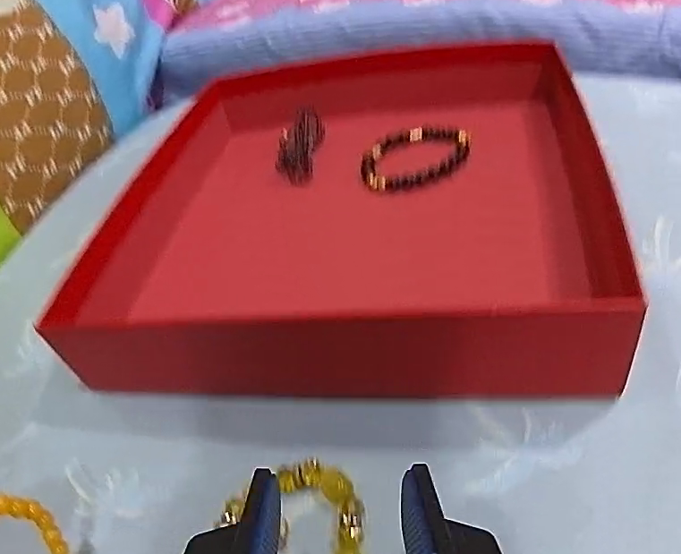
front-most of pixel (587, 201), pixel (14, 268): Pixel (587, 201)
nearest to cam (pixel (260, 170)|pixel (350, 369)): Pixel (350, 369)
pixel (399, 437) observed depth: 19.7 centimetres
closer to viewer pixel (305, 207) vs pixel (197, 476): Pixel (197, 476)
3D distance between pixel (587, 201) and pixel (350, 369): 14.0 centimetres
